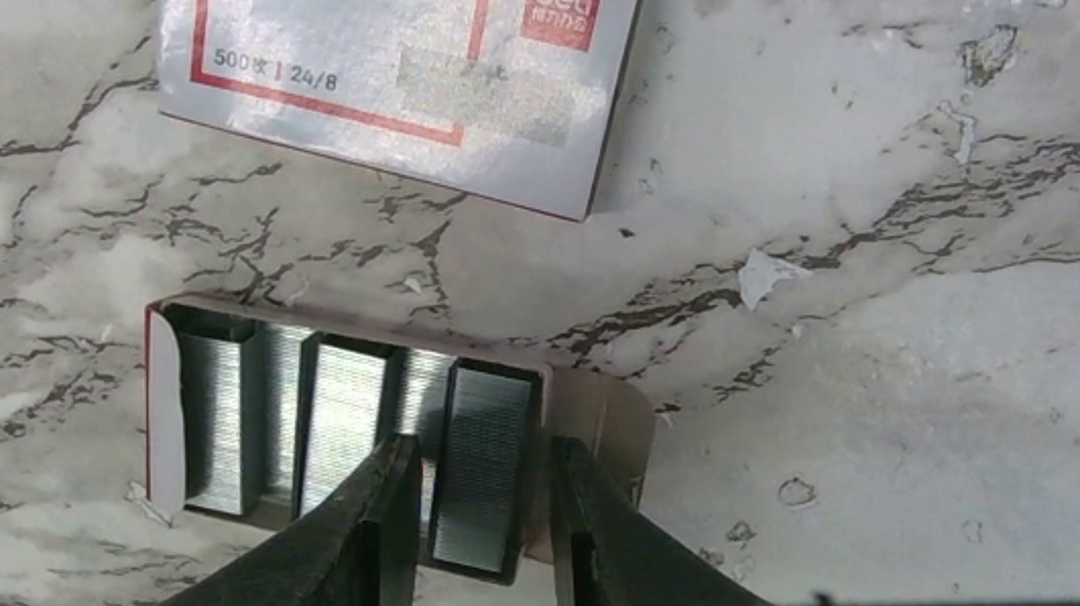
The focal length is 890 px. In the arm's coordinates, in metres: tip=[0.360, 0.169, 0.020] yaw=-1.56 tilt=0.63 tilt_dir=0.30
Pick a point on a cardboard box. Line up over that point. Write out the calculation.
Cardboard box: at (397, 23)
Spot straight below the gripper: (488, 456)
Offset right in the image ≈ -0.010 m
Offset up in the image ≈ 0.068 m
Image right, in the arm's axes = (cos(yaw), sin(yaw)) = (cos(-1.56), sin(-1.56)) = (0.011, -1.000)
Image up, in the arm's axes = (-sin(yaw), cos(yaw)) = (1.000, 0.011)
Move = offset right × image right + offset up × image up = -0.010 × (0.011, -1.000) + 0.068 × (1.000, 0.011) = (0.068, 0.011) m
New position = tip + move = (0.360, 0.169) + (0.068, 0.011) = (0.428, 0.180) m
Distance to move = √(0.068² + 0.011²) = 0.069 m
Already lined up (within 0.02 m)? 0.069 ≥ 0.02, so no
